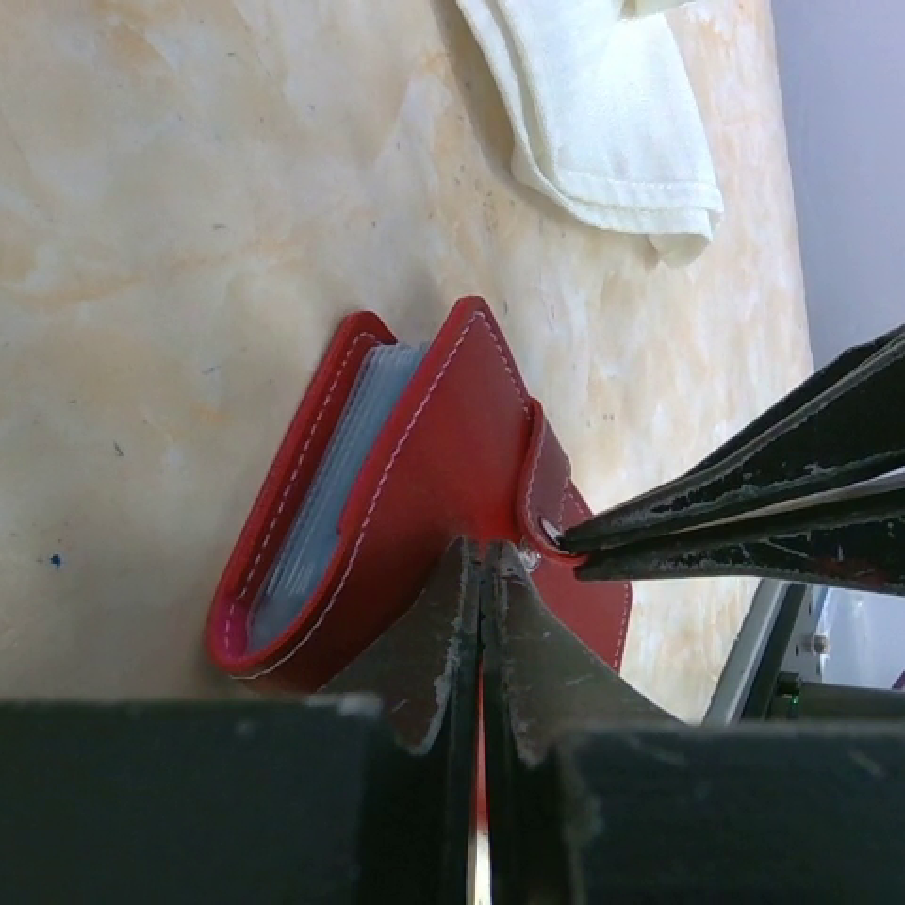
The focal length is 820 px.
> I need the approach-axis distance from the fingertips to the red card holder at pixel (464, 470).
1.2 centimeters
